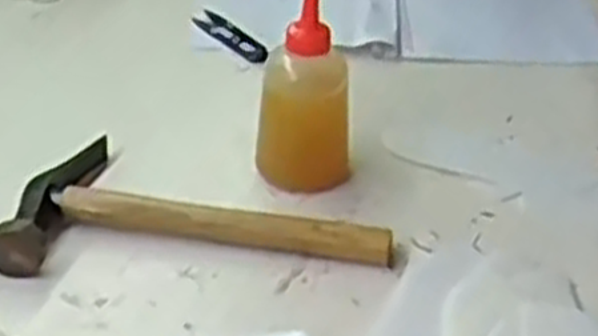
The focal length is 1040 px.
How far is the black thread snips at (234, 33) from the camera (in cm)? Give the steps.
Edges: (195, 15), (264, 62)
Physical span ≈ 7.3 cm
Span in the image = √((264 − 195)² + (62 − 15)²) = 83 px
Depth = focal length × physical span / span in the image = 1040 × 7.3 / 83 = 91.5 cm
